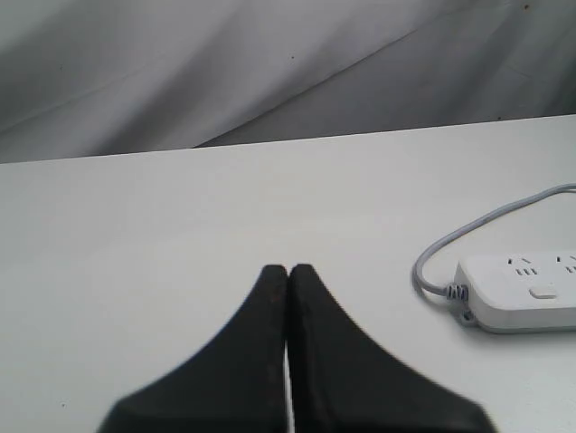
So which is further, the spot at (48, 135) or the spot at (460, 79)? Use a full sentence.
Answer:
As for the spot at (48, 135) and the spot at (460, 79), the farther away is the spot at (460, 79).
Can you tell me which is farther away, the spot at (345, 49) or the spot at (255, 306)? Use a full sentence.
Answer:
Of the spot at (345, 49) and the spot at (255, 306), the more distant from the viewpoint is the spot at (345, 49).
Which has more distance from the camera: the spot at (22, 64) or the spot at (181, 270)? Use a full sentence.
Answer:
Between the spot at (181, 270) and the spot at (22, 64), the greater distance from the camera belongs to the spot at (22, 64).
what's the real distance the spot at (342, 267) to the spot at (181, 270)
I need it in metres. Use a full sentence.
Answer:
The distance from the spot at (342, 267) to the spot at (181, 270) is 0.156 meters.
